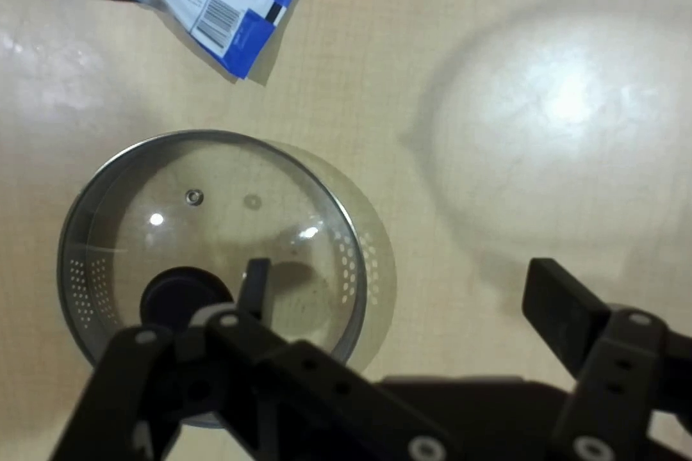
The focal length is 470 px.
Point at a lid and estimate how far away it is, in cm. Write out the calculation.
Position in the image: (204, 202)
Edges: (60, 246), (358, 245)
Apparent size = √((358 - 60)² + (246 - 245)²) = 298 px
Physical size ≈ 20.3 cm
Depth = focal length · physical size / apparent size = 470 · 20.3 / 298 = 32.0 cm
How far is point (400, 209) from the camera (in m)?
0.326
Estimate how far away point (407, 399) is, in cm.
9.0
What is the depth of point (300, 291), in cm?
33.9
